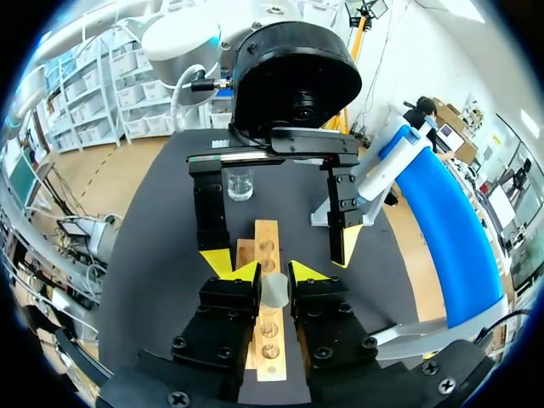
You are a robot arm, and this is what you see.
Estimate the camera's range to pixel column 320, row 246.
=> Roughly 35.6 cm from the viewpoint.
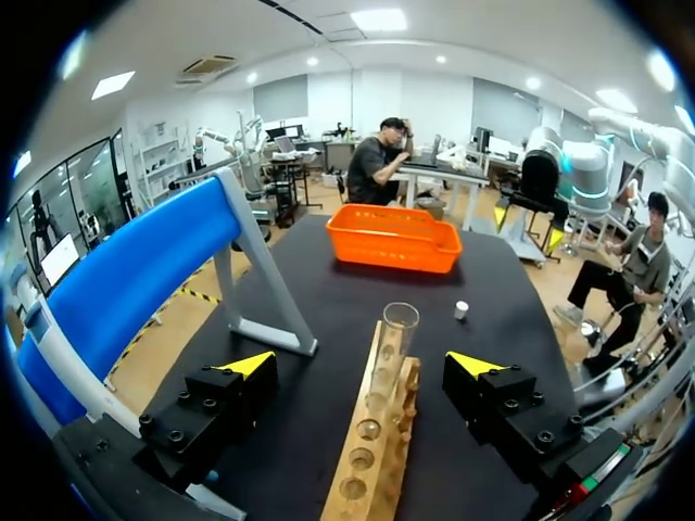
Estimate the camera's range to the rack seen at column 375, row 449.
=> Roughly 15.4 cm from the viewpoint.
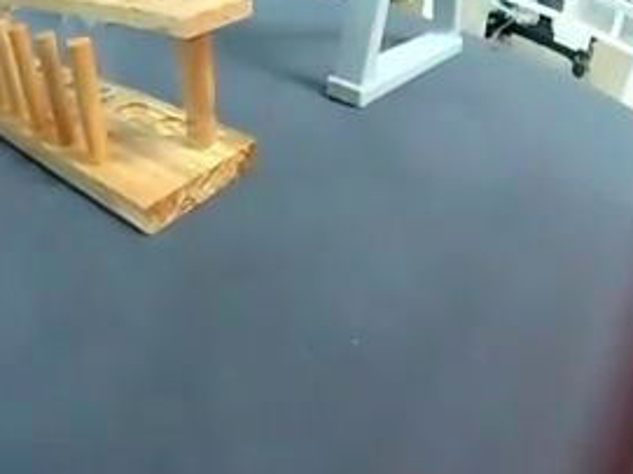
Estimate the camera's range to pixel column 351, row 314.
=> Roughly 17.4 cm from the viewpoint.
